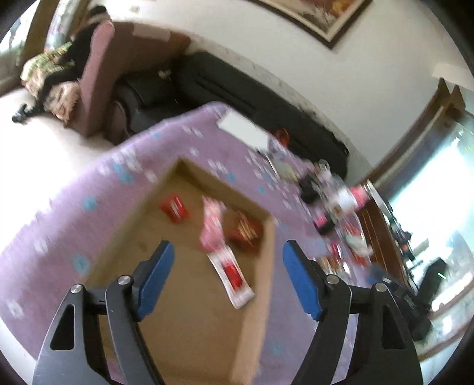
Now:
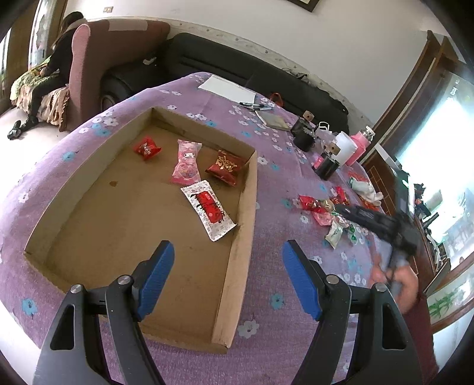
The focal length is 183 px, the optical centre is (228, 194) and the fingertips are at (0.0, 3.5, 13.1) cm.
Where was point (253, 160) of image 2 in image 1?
[268, 223]
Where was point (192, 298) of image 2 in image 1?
[216, 353]
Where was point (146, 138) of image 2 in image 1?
[173, 194]
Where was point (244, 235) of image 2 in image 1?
[261, 301]
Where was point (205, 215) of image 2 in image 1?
[229, 284]
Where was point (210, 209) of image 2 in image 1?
[234, 280]
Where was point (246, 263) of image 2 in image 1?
[261, 325]
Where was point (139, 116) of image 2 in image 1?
[166, 167]
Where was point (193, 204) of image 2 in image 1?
[219, 272]
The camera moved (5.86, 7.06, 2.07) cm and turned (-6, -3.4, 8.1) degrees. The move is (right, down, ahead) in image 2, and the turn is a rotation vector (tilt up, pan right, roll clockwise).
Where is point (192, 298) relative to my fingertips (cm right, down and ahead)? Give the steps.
In image 1: (216, 353)
Lens distortion: too large to triangulate
Depth by eye ≈ 16.0 cm
Right of the camera ≈ -3.6 cm
Down from the camera ≈ 10.4 cm
Offset = (right, down, depth) - fingertips = (-3.6, 10.4, 16.0) - (0.0, 3.5, 13.1) = (-3.6, 6.9, 2.9) cm
Would the fingertips close on that exact spot? no
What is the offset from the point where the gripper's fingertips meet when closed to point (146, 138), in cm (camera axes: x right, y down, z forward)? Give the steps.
In image 1: (173, 194)
Lens distortion: too large to triangulate
Depth by eye ≈ 24.9 cm
Right of the camera ≈ -12.4 cm
Down from the camera ≈ -8.6 cm
Offset = (right, down, depth) - fingertips = (-12.4, -8.6, 24.9) - (0.0, 3.5, 13.1) = (-12.4, -12.1, 11.8) cm
Would the fingertips close on that exact spot? no
